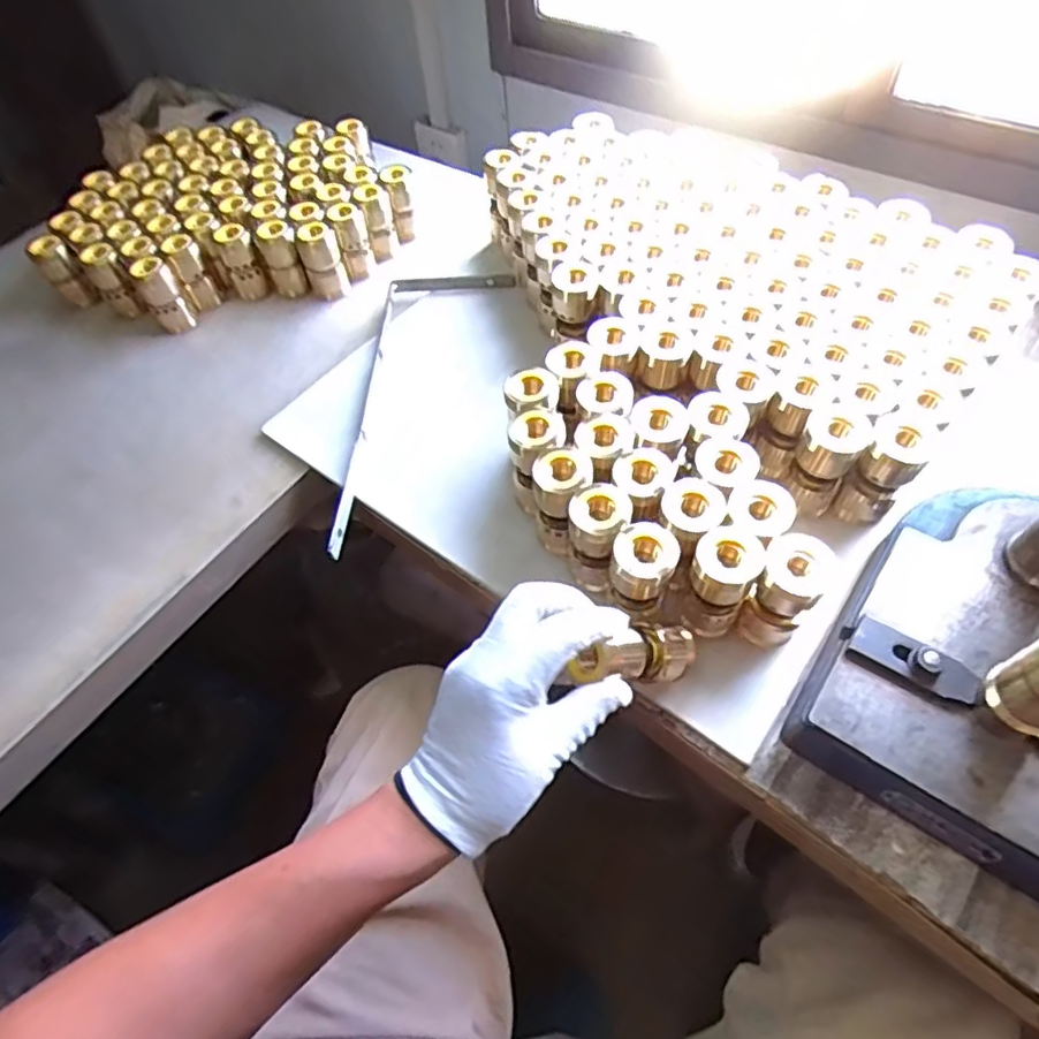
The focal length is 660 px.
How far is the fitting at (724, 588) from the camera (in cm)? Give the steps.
Edge pixels: (745, 529), (690, 630)
Real span ≈ 7.9 cm
Apparent span = √((745 - 690)² + (630 - 529)²) = 115 px
Depth = focal length × real span / apparent span = 660 × 7.9 / 115 = 45.3 cm
